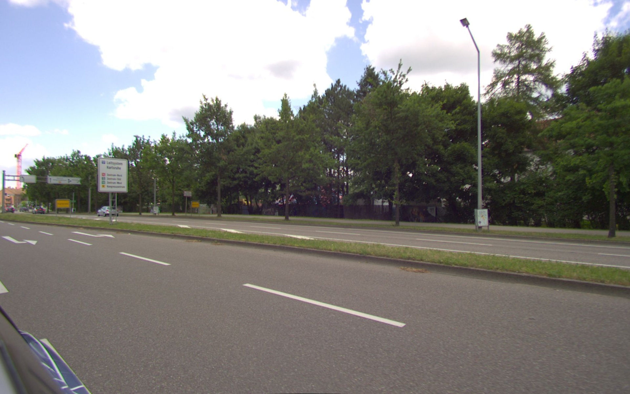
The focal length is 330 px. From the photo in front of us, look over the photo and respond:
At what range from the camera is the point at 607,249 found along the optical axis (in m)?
11.0

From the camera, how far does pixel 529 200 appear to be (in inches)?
925

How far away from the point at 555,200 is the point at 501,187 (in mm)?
3524

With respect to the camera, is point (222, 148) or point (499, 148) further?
point (222, 148)

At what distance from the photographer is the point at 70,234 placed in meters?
16.6

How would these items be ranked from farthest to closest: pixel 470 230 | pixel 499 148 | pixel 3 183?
pixel 3 183 → pixel 499 148 → pixel 470 230

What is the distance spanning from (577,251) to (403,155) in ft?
37.9

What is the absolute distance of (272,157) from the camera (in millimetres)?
27072

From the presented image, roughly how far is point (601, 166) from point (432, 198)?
390 inches

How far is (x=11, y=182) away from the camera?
55099 mm

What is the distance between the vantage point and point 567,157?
64.9 ft

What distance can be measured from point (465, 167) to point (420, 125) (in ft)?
19.8

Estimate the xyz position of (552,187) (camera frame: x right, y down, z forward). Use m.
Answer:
(16.68, -0.53, 22.52)

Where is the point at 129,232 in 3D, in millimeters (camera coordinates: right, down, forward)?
(-8706, 1704, 15731)

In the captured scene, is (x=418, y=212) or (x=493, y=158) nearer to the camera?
(x=493, y=158)

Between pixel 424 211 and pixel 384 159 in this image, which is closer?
pixel 384 159

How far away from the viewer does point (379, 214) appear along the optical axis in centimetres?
3527

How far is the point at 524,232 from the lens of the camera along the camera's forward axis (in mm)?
16838

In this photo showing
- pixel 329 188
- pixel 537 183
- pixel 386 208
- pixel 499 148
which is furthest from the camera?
pixel 329 188

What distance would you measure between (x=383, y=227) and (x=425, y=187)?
708 centimetres

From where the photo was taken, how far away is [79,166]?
216 ft

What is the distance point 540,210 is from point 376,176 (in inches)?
483

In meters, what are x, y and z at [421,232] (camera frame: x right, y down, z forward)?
(6.16, 1.97, 18.05)
